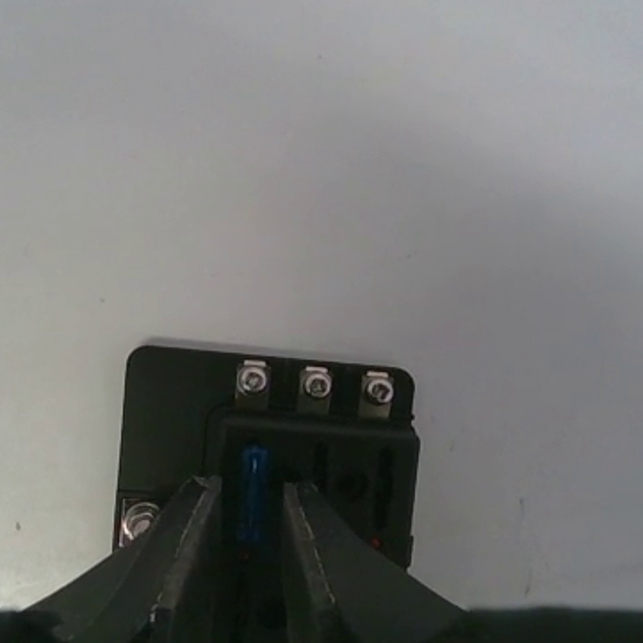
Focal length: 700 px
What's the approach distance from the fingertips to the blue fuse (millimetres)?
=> approx. 12 mm
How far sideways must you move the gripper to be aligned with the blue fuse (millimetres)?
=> 4 mm to the right
